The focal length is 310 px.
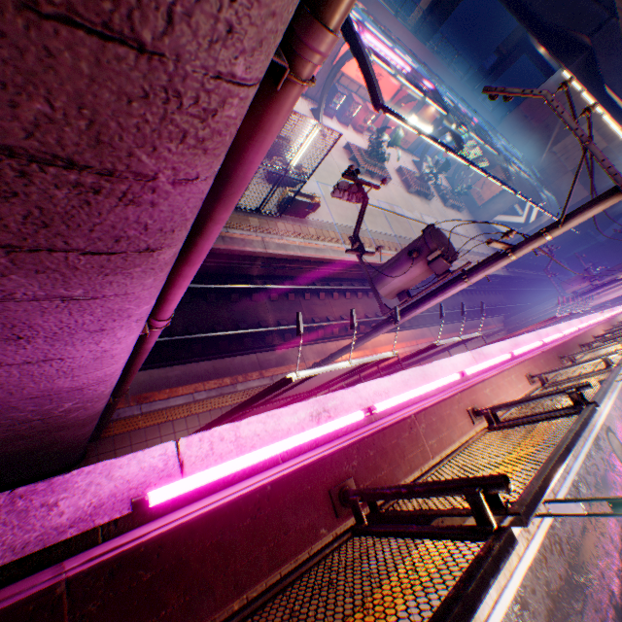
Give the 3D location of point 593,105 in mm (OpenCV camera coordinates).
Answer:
(3894, -2835, 4289)

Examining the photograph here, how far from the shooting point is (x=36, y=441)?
374 centimetres

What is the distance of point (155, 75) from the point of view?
0.77 metres

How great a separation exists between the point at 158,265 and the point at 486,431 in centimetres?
418

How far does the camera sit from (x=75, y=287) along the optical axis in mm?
1396

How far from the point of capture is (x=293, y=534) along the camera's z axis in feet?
6.98

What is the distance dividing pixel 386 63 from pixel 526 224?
27.6 m

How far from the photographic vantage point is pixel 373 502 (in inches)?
92.0

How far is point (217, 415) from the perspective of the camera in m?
9.20

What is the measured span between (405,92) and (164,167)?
32.3 m

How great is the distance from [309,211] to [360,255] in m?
9.24

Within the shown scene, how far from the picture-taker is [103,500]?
7.32 ft

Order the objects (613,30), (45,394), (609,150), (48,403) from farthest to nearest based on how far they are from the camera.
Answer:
(609,150)
(613,30)
(48,403)
(45,394)

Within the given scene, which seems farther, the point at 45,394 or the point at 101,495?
the point at 45,394

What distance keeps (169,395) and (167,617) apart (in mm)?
7867

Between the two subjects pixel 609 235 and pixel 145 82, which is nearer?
pixel 145 82

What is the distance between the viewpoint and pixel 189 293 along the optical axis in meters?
11.8

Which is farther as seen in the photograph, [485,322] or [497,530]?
[485,322]

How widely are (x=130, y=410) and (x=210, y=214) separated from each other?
7952 mm

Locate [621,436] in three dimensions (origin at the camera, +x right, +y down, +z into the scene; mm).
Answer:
(11412, 4625, 11430)

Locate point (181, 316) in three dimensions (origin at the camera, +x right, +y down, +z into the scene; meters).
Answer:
(-4.73, 0.19, 11.33)

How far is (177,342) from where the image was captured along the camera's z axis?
34.9 feet

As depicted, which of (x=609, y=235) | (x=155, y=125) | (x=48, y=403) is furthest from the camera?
(x=609, y=235)
